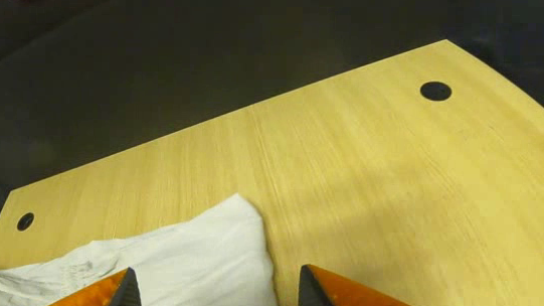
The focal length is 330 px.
Tell me how far into the scene pixel (164,59) sits, measured from the camera.
Options: 44.9 centimetres | 180.9 centimetres | 113.7 centimetres | 71.4 centimetres

44.9 centimetres

In three-dimensional space, how far apart are the table near (426,218) and pixel (276,249)?
Options: 10.0 centimetres | 17.7 centimetres

17.7 centimetres

Between the table near (426,218) and pixel (184,214), which is nearer the lens?
Options: pixel (184,214) | the table near (426,218)

the table near (426,218)

Which of these is closer to the viewer: pixel (94,29) or pixel (322,30)?
Options: pixel (94,29) | pixel (322,30)

pixel (94,29)

Give the depth of the trousers near (186,280) relative to the camera.
Options: 32.6 centimetres | 53.4 centimetres

32.6 centimetres

